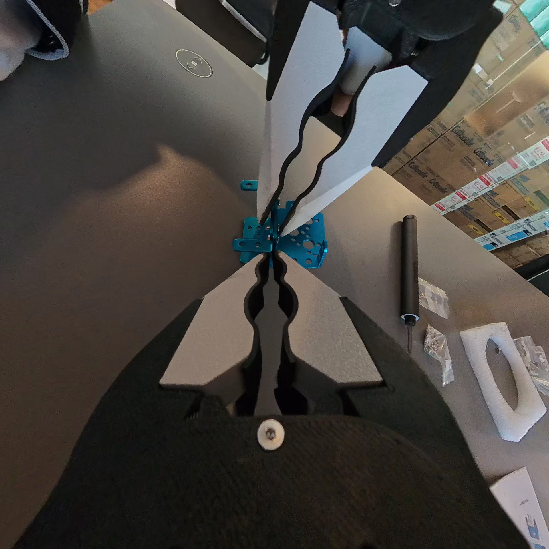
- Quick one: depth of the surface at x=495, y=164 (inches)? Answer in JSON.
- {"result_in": 90}
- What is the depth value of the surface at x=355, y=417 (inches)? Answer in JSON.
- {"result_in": 2}
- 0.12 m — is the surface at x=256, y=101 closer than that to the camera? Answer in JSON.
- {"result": false}
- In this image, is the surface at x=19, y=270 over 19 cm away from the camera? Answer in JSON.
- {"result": false}
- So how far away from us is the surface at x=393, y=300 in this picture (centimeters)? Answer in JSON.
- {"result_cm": 25}
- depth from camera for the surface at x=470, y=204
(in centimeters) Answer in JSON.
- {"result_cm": 272}
